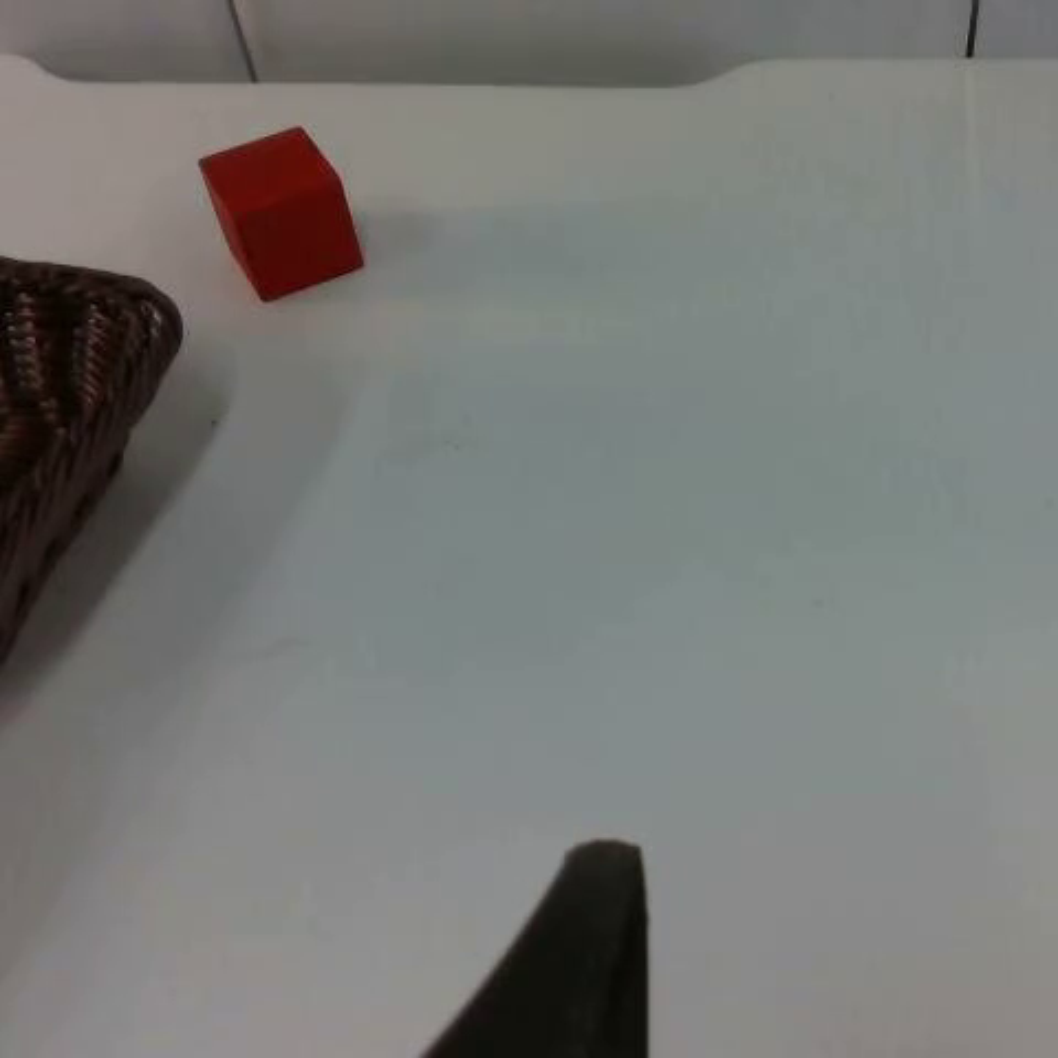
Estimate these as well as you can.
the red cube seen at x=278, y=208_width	0.055 m.
